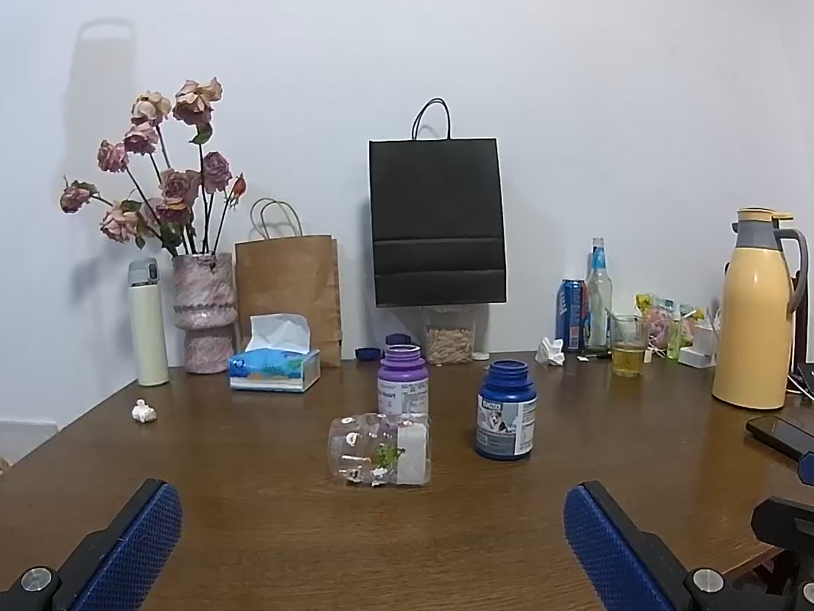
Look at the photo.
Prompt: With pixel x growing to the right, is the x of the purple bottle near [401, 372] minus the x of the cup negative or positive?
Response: negative

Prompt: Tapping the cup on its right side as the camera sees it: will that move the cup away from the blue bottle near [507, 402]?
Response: no

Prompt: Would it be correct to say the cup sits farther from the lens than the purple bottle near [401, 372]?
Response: yes

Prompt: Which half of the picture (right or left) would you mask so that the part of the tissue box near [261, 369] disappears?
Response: left

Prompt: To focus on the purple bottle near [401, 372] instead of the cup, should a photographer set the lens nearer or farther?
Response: nearer

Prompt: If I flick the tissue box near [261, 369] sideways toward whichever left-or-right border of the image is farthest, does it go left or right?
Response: right

